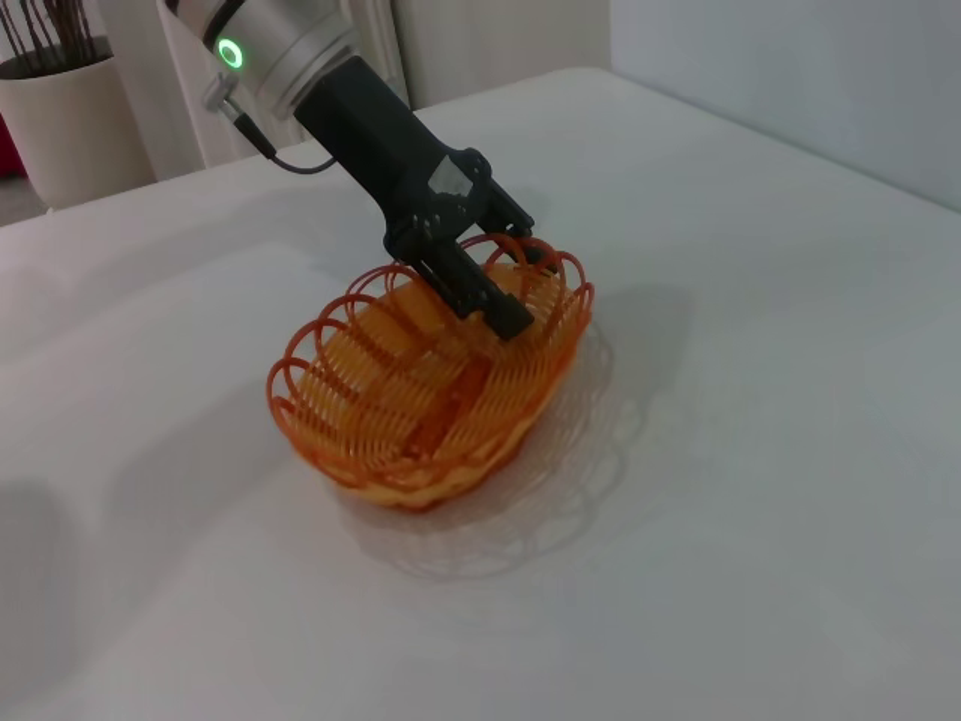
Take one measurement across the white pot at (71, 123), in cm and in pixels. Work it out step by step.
Physical size ~ 24.3 cm
Edge pixels: (18, 151), (130, 112)
Apparent size = sqrt((130 - 18)**2 + (151 - 112)**2) = 119 px
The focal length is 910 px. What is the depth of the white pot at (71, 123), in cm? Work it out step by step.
Depth = focal length * physical size / apparent size = 910 * 24.3 / 119 = 185.8 cm
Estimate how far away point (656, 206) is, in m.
0.633
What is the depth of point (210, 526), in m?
0.417
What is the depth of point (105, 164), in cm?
191.7
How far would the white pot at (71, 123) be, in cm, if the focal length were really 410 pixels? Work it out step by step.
Depth = focal length * physical size / apparent size = 410 * 24.3 / 119 = 83.7 cm
